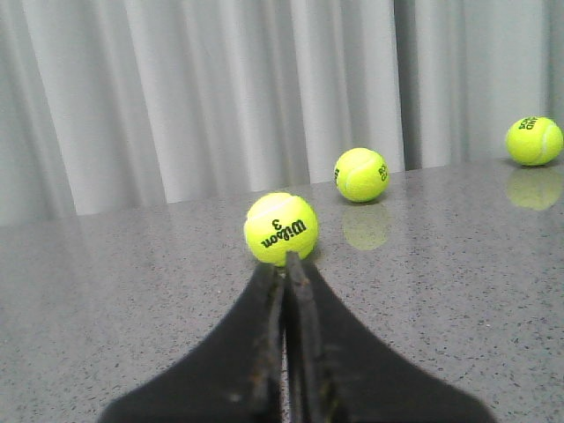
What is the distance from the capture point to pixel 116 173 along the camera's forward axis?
0.683 metres

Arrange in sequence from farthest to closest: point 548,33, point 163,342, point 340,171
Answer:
point 548,33 → point 340,171 → point 163,342

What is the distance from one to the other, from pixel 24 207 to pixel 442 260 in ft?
2.086

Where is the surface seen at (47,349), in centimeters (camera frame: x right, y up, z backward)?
(-17.5, -11.7, -32.4)

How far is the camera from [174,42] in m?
0.631

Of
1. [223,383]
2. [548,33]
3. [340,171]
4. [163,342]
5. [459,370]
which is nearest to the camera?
[223,383]

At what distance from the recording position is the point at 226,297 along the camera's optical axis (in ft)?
1.179

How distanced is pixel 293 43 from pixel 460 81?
0.261 m

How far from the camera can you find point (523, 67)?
63.1 cm

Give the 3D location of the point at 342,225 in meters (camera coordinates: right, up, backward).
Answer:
(0.066, -0.037, -0.478)

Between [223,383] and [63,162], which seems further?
[63,162]

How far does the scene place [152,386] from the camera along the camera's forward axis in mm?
61

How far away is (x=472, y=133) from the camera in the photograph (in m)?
0.686

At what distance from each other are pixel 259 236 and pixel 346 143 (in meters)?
0.343

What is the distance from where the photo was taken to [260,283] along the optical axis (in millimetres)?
105

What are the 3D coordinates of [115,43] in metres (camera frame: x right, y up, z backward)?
(-0.241, 0.214, -0.629)

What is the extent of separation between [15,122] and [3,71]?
76 millimetres

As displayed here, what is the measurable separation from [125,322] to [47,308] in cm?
9.8

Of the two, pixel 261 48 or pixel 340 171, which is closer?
pixel 340 171

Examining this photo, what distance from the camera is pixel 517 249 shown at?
0.364 meters

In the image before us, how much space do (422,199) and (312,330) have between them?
469mm

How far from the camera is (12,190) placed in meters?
0.680
